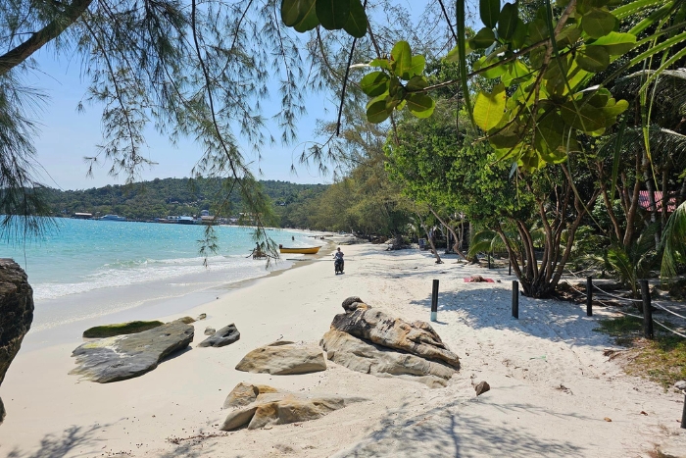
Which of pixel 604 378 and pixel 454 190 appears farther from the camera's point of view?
pixel 454 190

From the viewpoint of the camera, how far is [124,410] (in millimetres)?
4820

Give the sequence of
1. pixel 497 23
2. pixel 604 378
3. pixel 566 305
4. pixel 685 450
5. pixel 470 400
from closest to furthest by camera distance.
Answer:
pixel 497 23
pixel 685 450
pixel 470 400
pixel 604 378
pixel 566 305

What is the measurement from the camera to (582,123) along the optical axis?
903 millimetres

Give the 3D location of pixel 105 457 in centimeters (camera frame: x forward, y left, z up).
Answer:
(368, 214, -206)

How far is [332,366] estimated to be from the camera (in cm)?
566

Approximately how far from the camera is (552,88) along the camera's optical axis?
3.05 feet

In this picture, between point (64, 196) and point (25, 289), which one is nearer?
point (64, 196)

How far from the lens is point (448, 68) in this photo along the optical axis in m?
6.41

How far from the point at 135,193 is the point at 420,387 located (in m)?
3.73

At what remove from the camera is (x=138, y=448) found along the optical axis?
3.86m

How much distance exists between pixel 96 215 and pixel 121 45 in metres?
5.02

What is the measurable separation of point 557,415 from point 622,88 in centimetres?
546

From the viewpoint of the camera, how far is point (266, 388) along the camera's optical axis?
474cm

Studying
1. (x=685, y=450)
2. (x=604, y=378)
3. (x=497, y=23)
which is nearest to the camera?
(x=497, y=23)

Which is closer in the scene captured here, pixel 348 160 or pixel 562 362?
pixel 348 160

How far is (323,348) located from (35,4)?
17.4 ft

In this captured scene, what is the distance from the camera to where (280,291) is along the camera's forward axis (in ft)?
43.7

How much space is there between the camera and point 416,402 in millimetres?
4289

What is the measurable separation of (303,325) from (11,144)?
242 inches

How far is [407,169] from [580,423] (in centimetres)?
679

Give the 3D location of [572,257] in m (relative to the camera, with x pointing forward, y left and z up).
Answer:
(10.56, -5.94, -0.73)

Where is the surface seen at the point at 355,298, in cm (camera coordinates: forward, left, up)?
(746, -22, -127)
